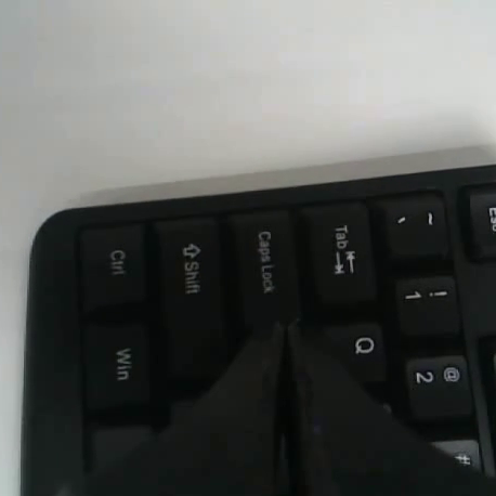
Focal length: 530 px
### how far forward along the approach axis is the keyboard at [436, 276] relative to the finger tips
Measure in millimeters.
18 mm forward.

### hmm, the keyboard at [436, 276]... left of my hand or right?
Hmm, right.

